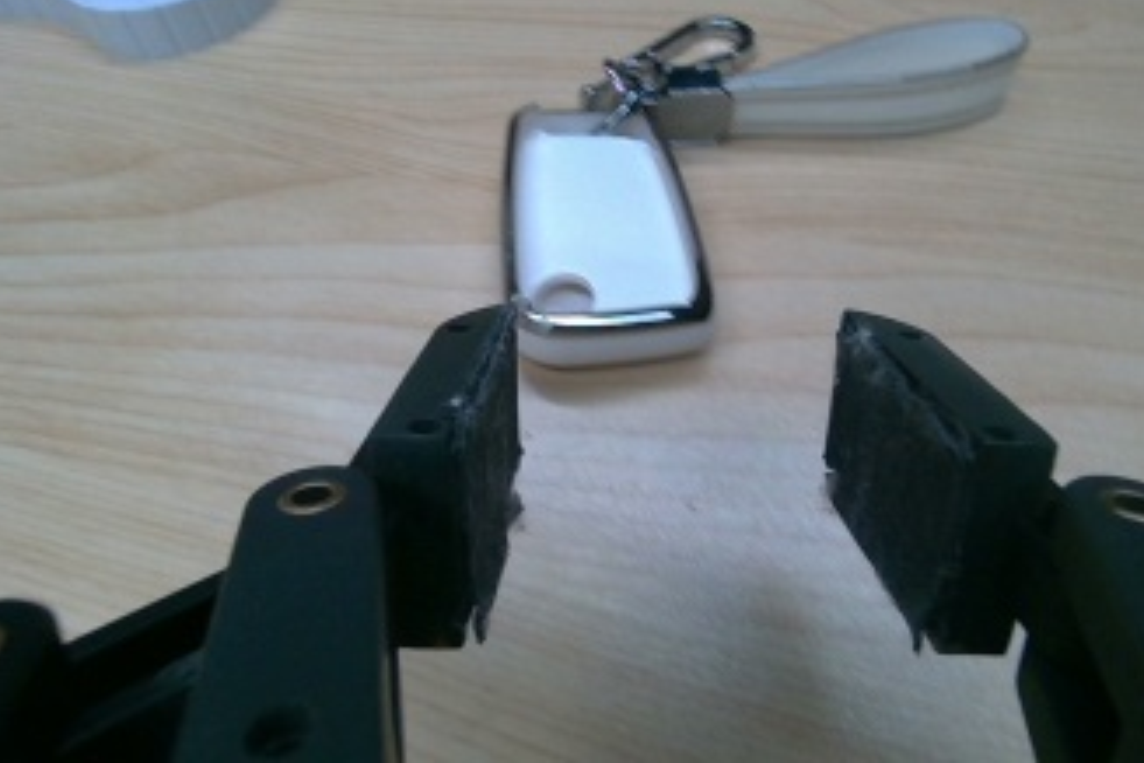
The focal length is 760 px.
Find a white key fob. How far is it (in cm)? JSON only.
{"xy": [606, 271], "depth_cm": 14.9}
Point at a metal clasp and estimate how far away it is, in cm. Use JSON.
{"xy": [655, 85], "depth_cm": 17.9}
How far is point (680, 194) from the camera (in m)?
0.16
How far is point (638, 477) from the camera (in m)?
0.14
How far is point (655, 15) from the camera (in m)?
0.22
